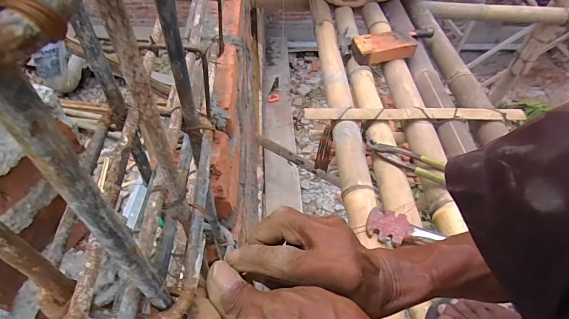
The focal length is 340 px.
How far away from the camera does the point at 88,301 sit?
161 mm

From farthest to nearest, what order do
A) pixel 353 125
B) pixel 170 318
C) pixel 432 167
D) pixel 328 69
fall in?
pixel 328 69 > pixel 353 125 > pixel 432 167 > pixel 170 318

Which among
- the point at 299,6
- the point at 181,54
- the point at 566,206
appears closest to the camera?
the point at 566,206

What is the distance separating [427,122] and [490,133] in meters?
0.15

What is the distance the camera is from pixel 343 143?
72.2cm

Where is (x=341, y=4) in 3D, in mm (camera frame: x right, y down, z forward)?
(197, -534, 1175)

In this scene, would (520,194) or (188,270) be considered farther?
(188,270)

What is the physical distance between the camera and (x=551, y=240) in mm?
150

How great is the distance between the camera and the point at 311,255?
0.765 feet

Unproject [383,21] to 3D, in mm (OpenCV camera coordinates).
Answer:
(315, -441, 1096)

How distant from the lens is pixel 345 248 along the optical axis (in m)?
0.24

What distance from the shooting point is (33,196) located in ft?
0.78

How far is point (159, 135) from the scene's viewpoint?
15.7 centimetres

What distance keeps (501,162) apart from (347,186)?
0.48 m

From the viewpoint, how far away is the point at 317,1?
1190mm

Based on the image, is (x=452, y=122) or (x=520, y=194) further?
(x=452, y=122)

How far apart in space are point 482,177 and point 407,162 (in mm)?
524

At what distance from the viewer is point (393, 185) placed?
664mm

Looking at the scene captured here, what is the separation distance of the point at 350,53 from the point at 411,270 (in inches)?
30.34

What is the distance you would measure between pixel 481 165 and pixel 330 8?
1.13m

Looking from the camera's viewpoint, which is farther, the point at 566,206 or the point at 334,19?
the point at 334,19

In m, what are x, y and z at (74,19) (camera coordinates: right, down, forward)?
(-0.112, -0.075, 0.182)

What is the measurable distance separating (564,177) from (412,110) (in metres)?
0.65
